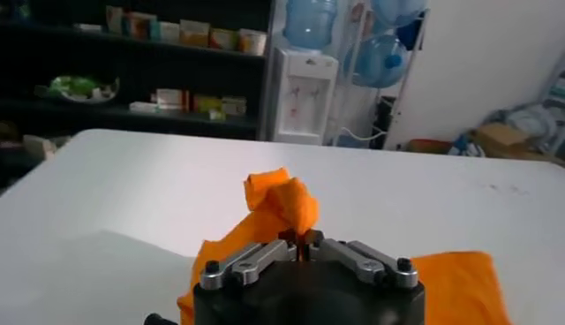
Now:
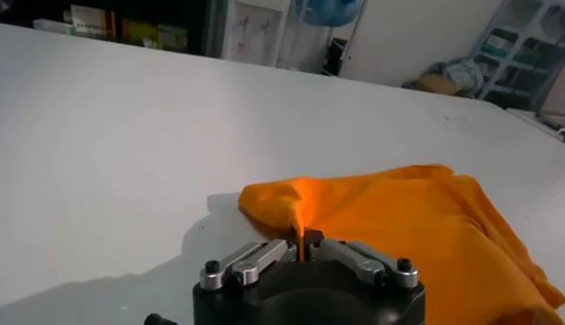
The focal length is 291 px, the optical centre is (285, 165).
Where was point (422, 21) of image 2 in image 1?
[475, 72]
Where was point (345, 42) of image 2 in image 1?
[394, 99]
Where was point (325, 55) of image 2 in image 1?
[375, 111]
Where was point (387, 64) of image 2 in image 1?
[441, 115]
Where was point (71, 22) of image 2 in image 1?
[156, 102]
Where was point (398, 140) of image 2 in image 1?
[435, 217]
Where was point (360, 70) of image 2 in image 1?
[412, 123]
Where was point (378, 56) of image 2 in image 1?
[430, 108]
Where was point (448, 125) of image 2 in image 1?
[495, 196]
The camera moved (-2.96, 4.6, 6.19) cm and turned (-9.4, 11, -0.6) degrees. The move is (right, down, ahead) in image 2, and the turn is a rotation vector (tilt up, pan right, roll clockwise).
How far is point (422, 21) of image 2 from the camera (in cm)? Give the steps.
Match in image 1: (475, 72)
Lens distortion: small
Corrected for the turn = (475, 72) rotated by (9.4, -11, 0.6) degrees = (414, 30)
Disparity in y = 30 - 21 = 9 px, too small to triangulate
Estimated depth: about 209.2 cm
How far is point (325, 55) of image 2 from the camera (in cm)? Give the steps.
Match in image 1: (375, 111)
Lens distortion: small
Corrected for the turn = (375, 111) rotated by (9.4, -11, 0.6) degrees = (320, 63)
Disparity in y = 63 - 55 = 8 px, too small to triangulate
Estimated depth: about 200.1 cm
